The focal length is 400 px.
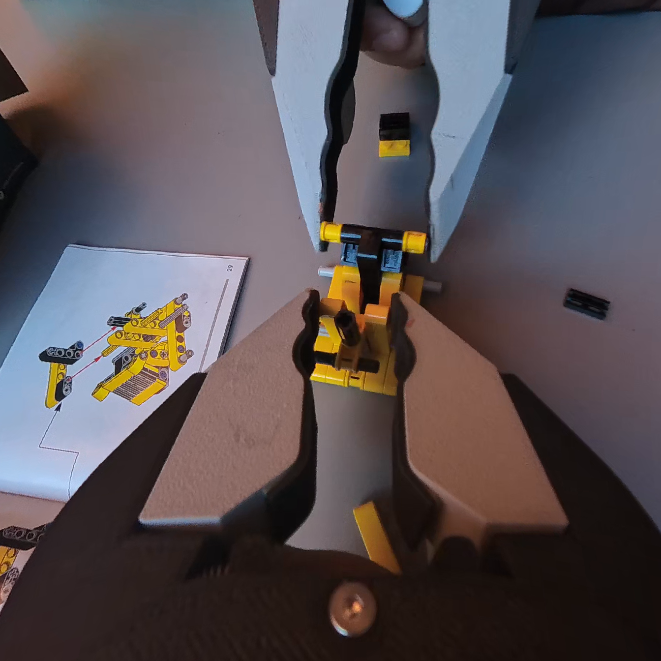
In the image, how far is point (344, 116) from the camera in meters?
0.175

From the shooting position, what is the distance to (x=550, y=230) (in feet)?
0.584

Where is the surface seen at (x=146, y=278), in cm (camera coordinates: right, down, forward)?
(-9.0, -2.6, 20.5)

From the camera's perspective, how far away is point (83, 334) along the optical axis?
19.7 centimetres

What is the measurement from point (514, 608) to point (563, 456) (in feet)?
0.108

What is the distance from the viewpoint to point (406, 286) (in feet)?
0.555

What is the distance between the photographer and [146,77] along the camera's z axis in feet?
0.877

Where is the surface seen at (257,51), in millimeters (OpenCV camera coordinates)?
(-44, -179, 260)

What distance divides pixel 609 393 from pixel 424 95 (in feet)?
0.604

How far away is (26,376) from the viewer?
192 mm

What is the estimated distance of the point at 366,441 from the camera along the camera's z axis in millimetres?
158

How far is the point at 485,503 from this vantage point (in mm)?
64

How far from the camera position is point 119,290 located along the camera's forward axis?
0.204 meters

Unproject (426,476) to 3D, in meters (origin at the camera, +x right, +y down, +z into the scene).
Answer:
(0.018, 0.026, 0.069)
